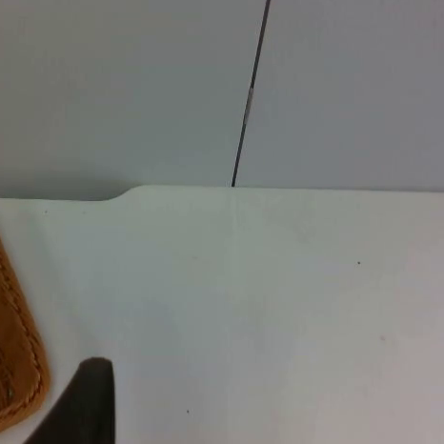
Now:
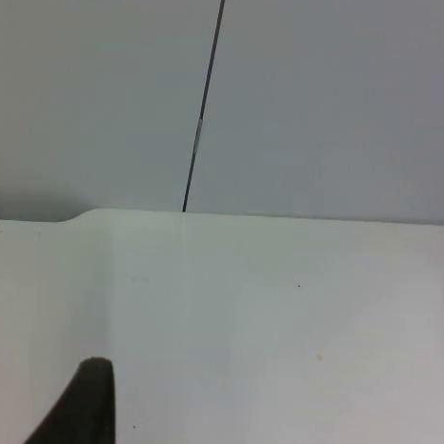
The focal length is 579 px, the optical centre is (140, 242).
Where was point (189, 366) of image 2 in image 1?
[242, 349]
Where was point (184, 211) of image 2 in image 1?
[234, 186]
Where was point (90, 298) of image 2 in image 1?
[138, 279]
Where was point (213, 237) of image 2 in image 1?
[265, 213]
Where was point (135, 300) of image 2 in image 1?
[184, 280]
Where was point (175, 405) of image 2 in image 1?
[229, 389]
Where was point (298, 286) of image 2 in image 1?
[357, 263]
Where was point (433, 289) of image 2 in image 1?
out of view
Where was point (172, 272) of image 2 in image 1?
[222, 250]
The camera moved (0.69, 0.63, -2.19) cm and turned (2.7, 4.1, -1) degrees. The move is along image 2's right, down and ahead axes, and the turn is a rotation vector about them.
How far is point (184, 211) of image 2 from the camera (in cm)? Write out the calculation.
Same point in image 1: (234, 186)
Lens distortion: small
With the camera's turn undone = (234, 186) rotated by (-2.7, -4.1, 1) degrees = (192, 215)
Shift in x = 192 - 184 = 8 px, too small to triangulate
Depth ≈ 74.4 cm
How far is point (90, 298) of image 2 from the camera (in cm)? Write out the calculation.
Same point in image 1: (138, 279)
Lens distortion: small
With the camera's turn undone = (138, 279) rotated by (-2.7, -4.1, 1) degrees = (95, 306)
Shift in y = 306 - 298 = 8 px, too small to triangulate
Depth ≈ 63.9 cm
